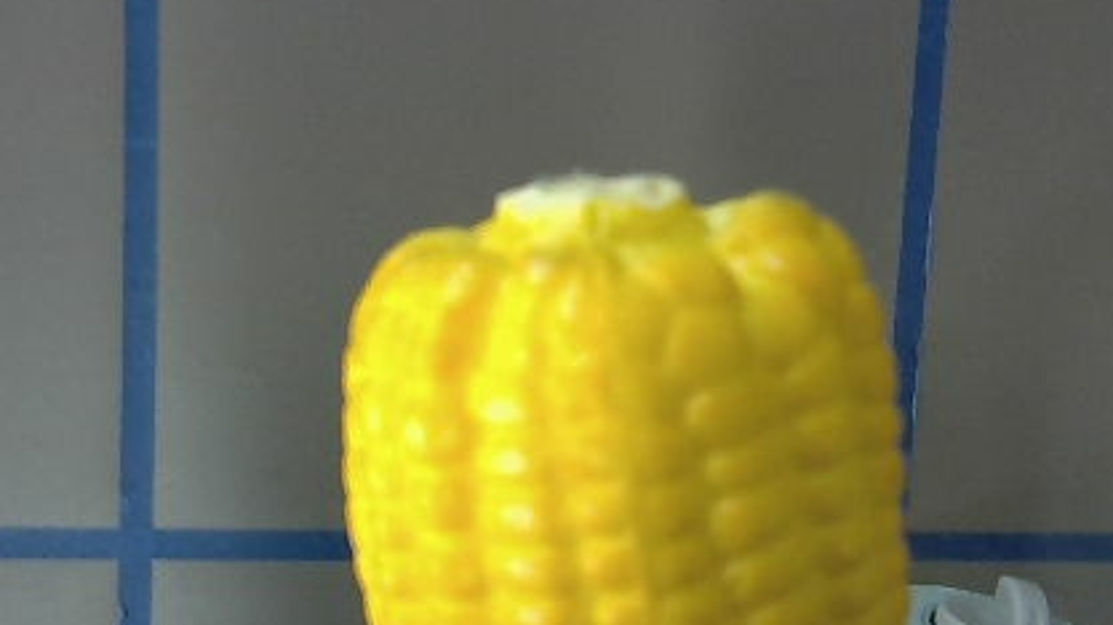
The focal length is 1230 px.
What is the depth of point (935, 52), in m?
0.392
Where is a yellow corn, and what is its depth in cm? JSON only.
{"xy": [625, 426], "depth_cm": 9.6}
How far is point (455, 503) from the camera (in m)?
0.100
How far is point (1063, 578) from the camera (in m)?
0.418
